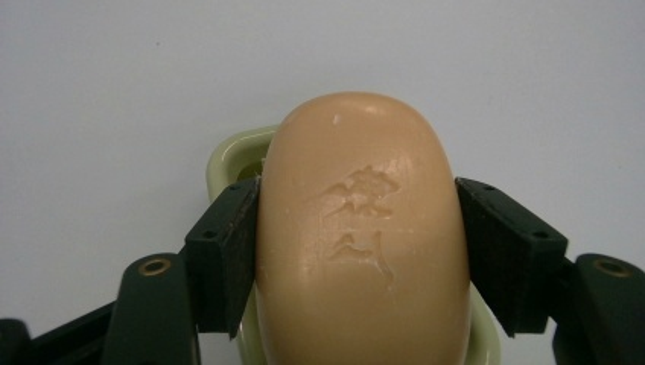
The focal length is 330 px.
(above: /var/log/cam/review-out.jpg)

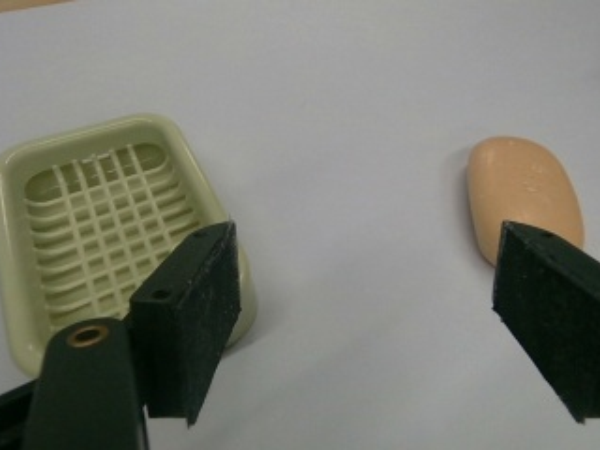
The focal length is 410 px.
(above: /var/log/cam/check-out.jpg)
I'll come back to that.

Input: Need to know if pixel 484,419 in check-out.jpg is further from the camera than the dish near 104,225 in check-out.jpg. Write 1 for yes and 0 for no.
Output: 0
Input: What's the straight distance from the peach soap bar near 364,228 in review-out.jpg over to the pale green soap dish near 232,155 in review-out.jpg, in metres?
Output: Approximately 0.079 m
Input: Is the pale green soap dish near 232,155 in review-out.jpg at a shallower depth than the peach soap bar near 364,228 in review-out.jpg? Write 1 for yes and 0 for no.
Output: 0
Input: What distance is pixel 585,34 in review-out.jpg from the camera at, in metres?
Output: Approximately 0.240 m
